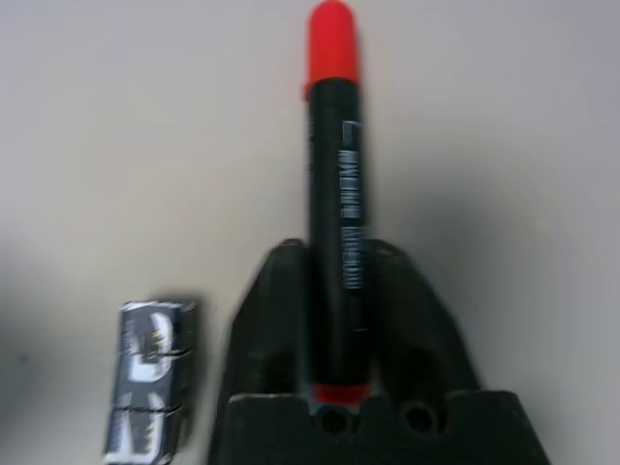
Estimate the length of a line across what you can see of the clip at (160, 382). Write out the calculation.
Real size ≈ 2.3 cm
Edge pixels: (115, 377), (198, 387)
Size in the image = √((198 - 115)² + (387 - 377)²) = 84 px
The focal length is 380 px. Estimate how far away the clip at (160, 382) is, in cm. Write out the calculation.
Depth = focal length · real size / size in the image = 380 · 2.3 / 84 = 10.4 cm
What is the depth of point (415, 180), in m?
0.128
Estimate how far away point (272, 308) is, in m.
0.087
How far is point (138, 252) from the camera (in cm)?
11.9
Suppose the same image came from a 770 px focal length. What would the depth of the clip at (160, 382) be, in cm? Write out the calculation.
Depth = focal length · real size / size in the image = 770 · 2.3 / 84 = 21.1 cm
